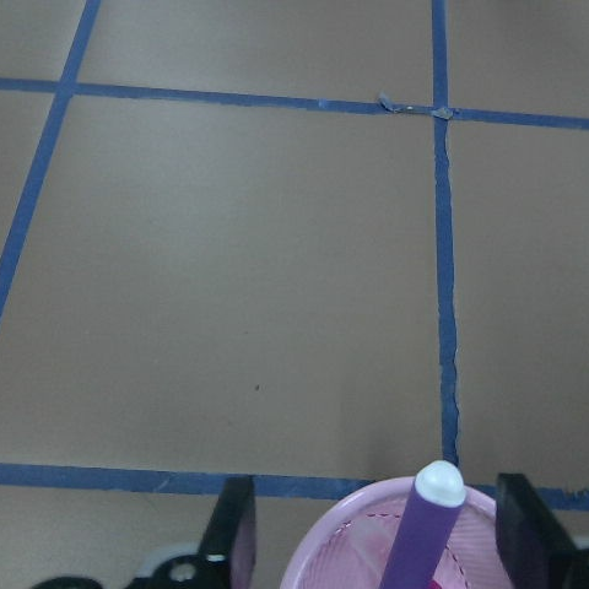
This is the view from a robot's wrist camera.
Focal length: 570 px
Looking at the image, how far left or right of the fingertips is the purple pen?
18 millimeters to the right
